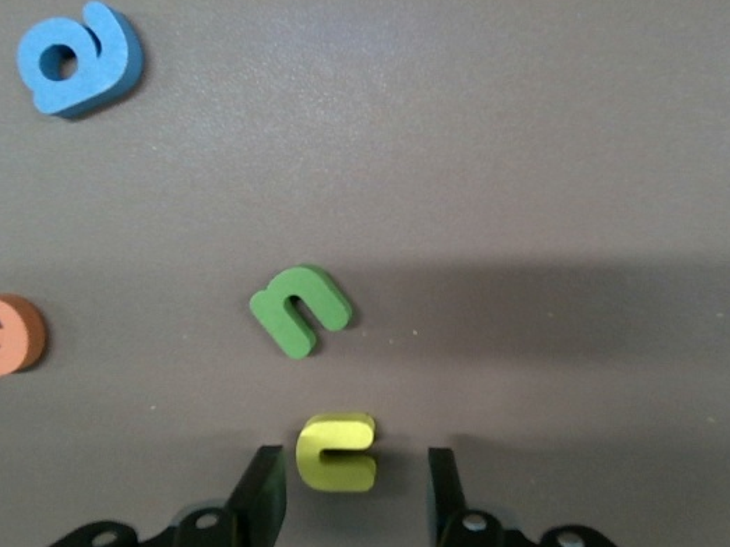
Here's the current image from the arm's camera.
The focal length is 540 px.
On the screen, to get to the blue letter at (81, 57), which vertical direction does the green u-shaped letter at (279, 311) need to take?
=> Up
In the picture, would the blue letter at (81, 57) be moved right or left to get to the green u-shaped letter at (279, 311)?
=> Right
